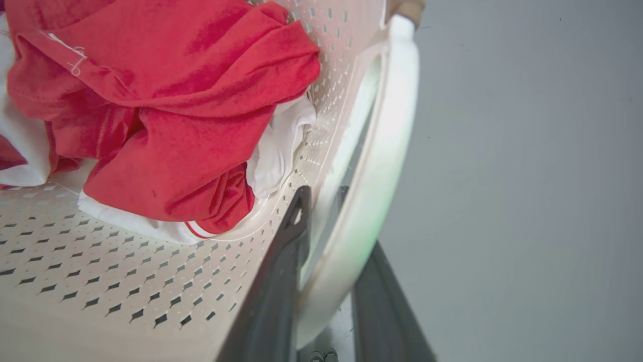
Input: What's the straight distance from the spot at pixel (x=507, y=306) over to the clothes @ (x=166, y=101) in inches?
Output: 23 in
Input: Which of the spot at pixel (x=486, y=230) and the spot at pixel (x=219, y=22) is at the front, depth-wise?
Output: The spot at pixel (x=219, y=22)
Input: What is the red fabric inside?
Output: A white basket with holes
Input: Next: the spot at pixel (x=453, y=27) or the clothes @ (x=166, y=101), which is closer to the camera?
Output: The clothes @ (x=166, y=101)
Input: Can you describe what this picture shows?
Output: A white plastic basket with small holes holds red and white fabric items above a plain grey floor, with dark gripper fingers at the basket's rim.
